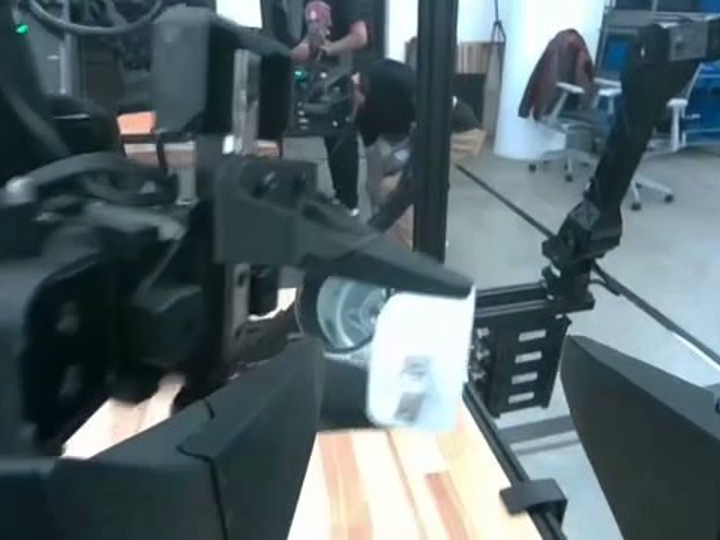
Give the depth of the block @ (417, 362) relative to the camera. approximately 5.9 inches
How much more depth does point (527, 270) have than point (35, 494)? approximately 112.8 inches
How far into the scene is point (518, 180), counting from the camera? approximately 179.6 inches
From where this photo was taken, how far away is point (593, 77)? approximately 184.5 inches
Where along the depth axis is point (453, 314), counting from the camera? approximately 6.2 inches
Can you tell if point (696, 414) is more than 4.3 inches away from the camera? nope
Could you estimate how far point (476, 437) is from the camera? approximately 20.8 inches
